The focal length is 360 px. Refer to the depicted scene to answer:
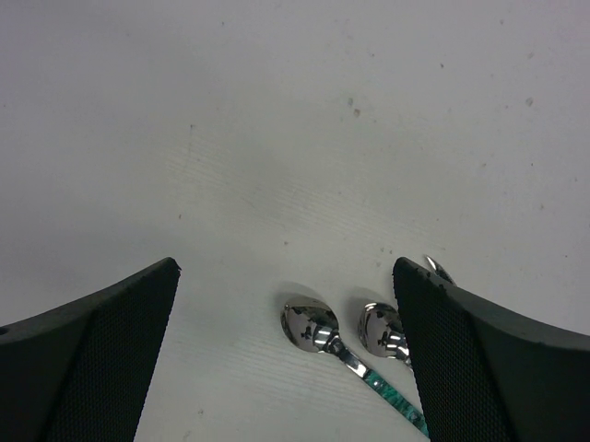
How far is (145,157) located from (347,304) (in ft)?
0.689

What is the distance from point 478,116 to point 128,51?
31.9 cm

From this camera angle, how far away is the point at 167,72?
0.295 m

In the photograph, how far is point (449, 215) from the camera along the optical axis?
335mm

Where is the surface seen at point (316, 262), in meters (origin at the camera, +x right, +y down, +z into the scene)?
(0.014, 0.034, 0.312)

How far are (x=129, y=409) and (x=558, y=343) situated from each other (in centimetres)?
11.6

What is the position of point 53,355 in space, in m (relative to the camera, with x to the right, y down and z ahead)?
(-0.055, 0.030, 0.079)

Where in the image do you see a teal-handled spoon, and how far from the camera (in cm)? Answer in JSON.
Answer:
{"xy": [310, 325], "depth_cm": 28.0}

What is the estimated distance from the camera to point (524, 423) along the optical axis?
6.4 cm

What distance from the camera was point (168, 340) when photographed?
0.289 metres

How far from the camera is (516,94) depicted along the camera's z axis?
0.351 meters

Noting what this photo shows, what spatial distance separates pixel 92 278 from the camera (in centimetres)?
28.1

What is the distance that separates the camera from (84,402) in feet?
0.295

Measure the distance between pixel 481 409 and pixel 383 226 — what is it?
0.255 m

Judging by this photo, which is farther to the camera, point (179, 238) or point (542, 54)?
point (542, 54)

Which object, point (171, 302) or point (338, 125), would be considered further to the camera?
point (338, 125)

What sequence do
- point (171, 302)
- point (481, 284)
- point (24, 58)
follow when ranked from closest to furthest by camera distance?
1. point (171, 302)
2. point (24, 58)
3. point (481, 284)

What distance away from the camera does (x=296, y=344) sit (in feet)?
0.952
